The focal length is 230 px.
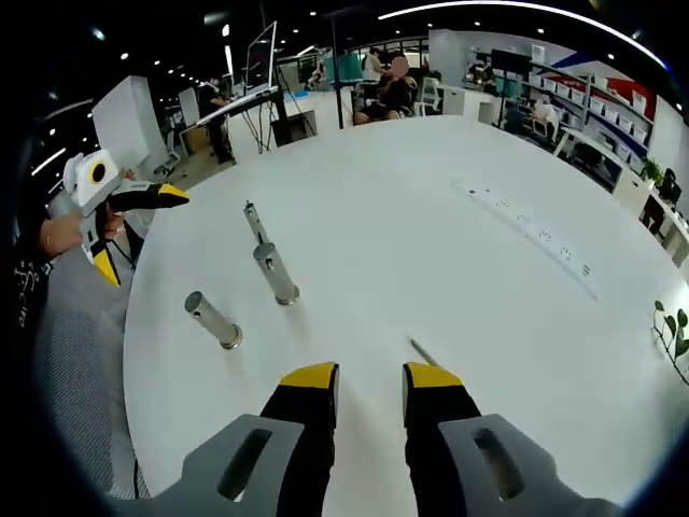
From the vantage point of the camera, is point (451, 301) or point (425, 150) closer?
point (451, 301)

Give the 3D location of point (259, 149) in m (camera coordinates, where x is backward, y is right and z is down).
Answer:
(-1.722, -0.882, -1.015)

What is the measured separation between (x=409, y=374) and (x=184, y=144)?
5.524 m

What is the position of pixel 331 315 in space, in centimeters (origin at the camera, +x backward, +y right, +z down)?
(-19.9, -2.5, 4.7)

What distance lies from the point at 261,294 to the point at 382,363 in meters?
0.139

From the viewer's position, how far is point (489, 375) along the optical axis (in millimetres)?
146

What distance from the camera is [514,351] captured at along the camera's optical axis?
0.155 metres

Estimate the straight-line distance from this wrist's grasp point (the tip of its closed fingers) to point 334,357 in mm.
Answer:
54

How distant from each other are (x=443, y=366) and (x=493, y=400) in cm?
5.4

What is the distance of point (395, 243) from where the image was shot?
10.03 inches

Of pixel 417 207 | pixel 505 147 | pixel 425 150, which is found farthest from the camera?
pixel 505 147

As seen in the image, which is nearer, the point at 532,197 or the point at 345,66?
the point at 532,197

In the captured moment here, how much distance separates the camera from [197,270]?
0.250 meters

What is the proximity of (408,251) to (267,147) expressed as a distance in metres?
2.027

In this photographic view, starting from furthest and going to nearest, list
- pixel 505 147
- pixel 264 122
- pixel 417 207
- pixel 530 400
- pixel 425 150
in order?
pixel 264 122 > pixel 505 147 > pixel 425 150 > pixel 417 207 > pixel 530 400

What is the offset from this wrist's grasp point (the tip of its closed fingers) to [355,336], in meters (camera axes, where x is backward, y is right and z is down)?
(-0.058, -0.006, 0.000)

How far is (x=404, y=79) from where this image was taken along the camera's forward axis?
1712 mm

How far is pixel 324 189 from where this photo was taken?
35.4 centimetres

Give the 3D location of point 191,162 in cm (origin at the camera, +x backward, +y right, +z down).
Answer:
(-340.0, -343.5, -206.3)

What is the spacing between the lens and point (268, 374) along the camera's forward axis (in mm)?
163

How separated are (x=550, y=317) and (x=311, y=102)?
2212 mm

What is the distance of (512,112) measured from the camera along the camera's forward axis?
2.548 metres

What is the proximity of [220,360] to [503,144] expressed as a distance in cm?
80.1

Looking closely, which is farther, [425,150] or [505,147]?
[505,147]

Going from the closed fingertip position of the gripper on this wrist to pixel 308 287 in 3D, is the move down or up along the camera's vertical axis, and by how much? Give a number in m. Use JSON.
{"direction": "up", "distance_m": 0.038}

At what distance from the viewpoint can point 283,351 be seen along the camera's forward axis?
0.580 ft

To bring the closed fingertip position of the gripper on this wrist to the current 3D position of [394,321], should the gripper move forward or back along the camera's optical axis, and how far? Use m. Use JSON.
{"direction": "forward", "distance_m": 0.065}
